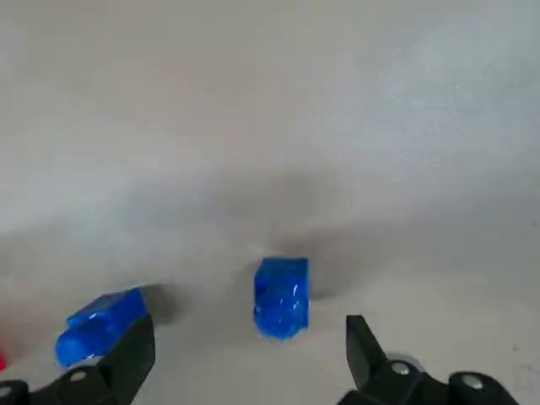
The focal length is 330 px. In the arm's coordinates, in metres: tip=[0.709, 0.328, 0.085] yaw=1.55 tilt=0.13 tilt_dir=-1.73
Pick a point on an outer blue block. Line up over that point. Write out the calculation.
Outer blue block: pixel (281, 296)
Spot straight below the gripper: (262, 297)
Gap right in the image ≈ 0.011 m
Gap up in the image ≈ 0.001 m
Image right, in the arm's axes = (cos(yaw), sin(yaw)) = (cos(1.55), sin(1.55)) = (0.021, 1.000)
Image up, in the arm's axes = (-sin(yaw), cos(yaw)) = (-1.000, 0.021)
Move = gap right * image right + gap up * image up = 0.011 * (0.021, 1.000) + 0.001 * (-1.000, 0.021) = (-0.001, 0.011) m
New position = tip + move = (0.709, 0.328) + (-0.001, 0.011) = (0.708, 0.339) m
Distance to move = sqrt((-0.001)^2 + 0.011^2) = 0.011 m
Lined up before the move (within 0.02 m)? 0.011 < 0.02, so yes
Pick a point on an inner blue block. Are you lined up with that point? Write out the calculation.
Inner blue block: pixel (101, 325)
Spot straight below the gripper: (262, 297)
Gap right in the image ≈ -0.100 m
Gap up in the image ≈ -0.025 m
Image right, in the arm's axes = (cos(yaw), sin(yaw)) = (cos(1.55), sin(1.55)) = (0.021, 1.000)
Image up, in the arm's axes = (-sin(yaw), cos(yaw)) = (-1.000, 0.021)
Move = gap right * image right + gap up * image up = -0.100 * (0.021, 1.000) + (-0.025) * (-1.000, 0.021) = (0.023, -0.101) m
New position = tip + move = (0.709, 0.328) + (0.023, -0.101) = (0.732, 0.227) m
Distance to move = sqrt(0.023^2 + (-0.101)^2) = 0.104 m
Lined up (within 0.02 m)? 0.104 >= 0.02, so no
